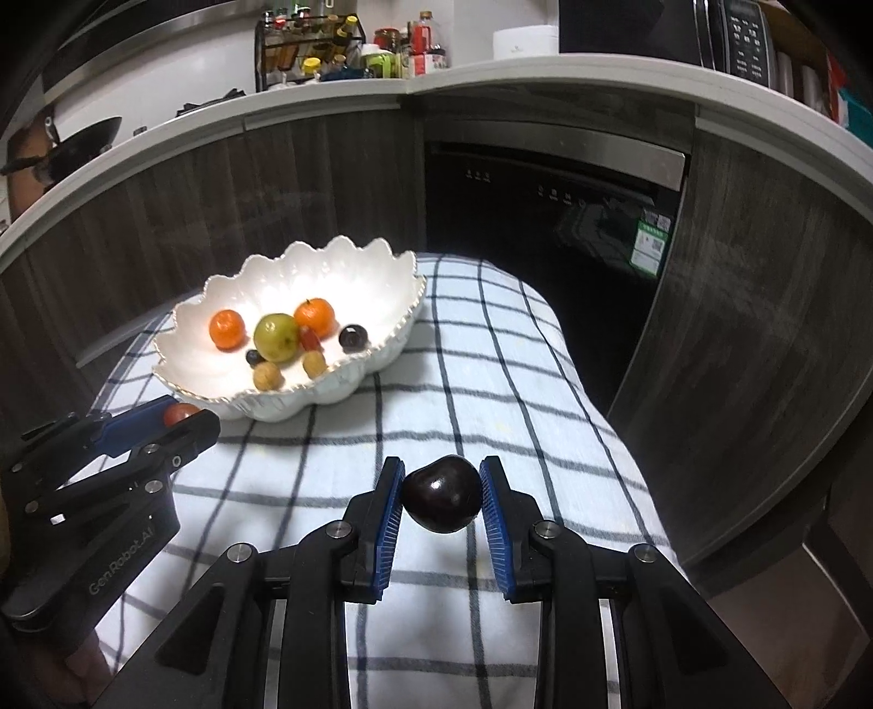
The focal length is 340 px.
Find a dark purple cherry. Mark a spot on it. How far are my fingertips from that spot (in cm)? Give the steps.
Where the fingertips would meet: pixel (443, 469), depth ≈ 12.9 cm
Dark purple cherry: pixel (442, 500), depth ≈ 10.4 cm
Forward = object depth − fingertip depth = 10.4 − 12.9 = -2.5 cm
Right of the fingertips ≈ 0.0 cm
Down from the fingertips ≈ 0.4 cm
Straight-line distance = √(forward² + right² + down²) = √((-2.5)² + 0.0² + 0.4²) = 2.5 cm
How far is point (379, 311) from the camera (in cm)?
35.8
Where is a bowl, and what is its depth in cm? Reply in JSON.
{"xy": [348, 273], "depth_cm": 39.0}
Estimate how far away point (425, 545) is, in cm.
18.4
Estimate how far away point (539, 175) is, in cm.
45.4
